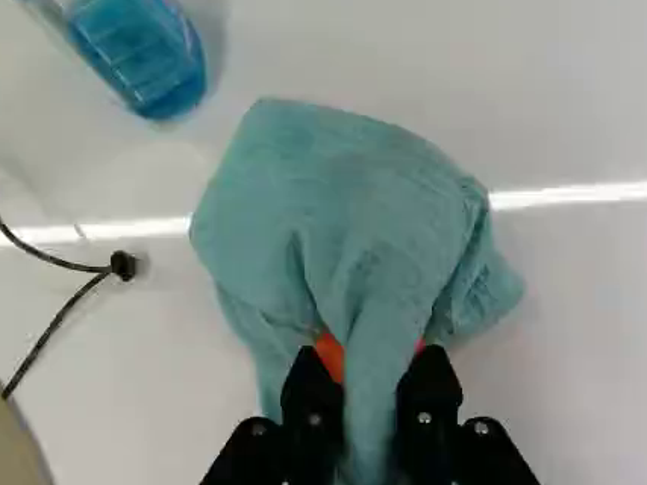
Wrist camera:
Operator: Between the towel at (340, 208) and point (144, 182), what's closest to the camera? Reply in plain English.
Robot: Of the two, the towel at (340, 208) and point (144, 182), the one nearest the camera is the towel at (340, 208).
Operator: Tell me which of point (276, 155) and point (347, 34) is more distant from the lens. Reply in plain English.
Robot: Between point (347, 34) and point (276, 155), the one that lies farther from the camera is point (347, 34).
Operator: distance point (276, 155) and the towel at (340, 208)
Measure in cm. Roughly is fine. Reply in plain English.
Robot: The distance of point (276, 155) from the towel at (340, 208) is about 5 centimeters.
Operator: Which sits further from the lens, point (526, 100) or point (203, 461)? Reply in plain English.
Robot: Out of point (203, 461) and point (526, 100), the one further from the camera is point (526, 100).
Operator: Can you measure point (347, 34) to point (144, 182) (cm)? Roughly is fine. Reply in plain English.
Robot: Taking depth into account, point (347, 34) and point (144, 182) are 17 centimeters apart.
Operator: camera to point (488, 129) distance pls
Measure in cm. Roughly is fine. Reply in plain English.
Robot: In this image, the depth of point (488, 129) is roughly 23 centimeters.
Operator: Tell me if point (350, 241) is beyond 25 centimeters from the camera.
Robot: No.
Operator: Based on this photo, what's the distance between point (488, 129) and point (203, 461) (cm)? Roughly is fine. Reply in plain English.
Robot: Measured point to point, point (488, 129) and point (203, 461) are 26 centimeters apart.
